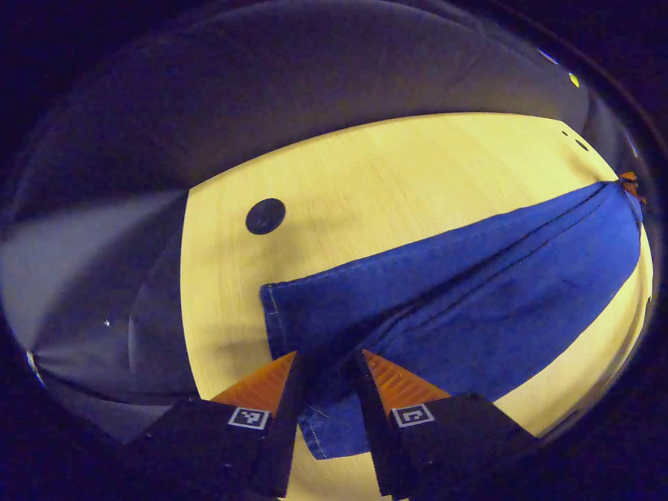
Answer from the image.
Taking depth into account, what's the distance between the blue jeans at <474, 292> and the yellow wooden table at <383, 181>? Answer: roughly 168mm
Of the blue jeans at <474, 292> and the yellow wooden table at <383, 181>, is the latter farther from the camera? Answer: yes
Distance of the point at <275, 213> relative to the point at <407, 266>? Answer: roughly 161mm
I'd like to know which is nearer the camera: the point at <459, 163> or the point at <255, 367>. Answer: the point at <255, 367>
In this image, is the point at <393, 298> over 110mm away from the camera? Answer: yes
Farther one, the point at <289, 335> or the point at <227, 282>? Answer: the point at <227, 282>
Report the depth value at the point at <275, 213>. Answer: roughly 252mm
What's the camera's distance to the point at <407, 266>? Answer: roughly 197mm
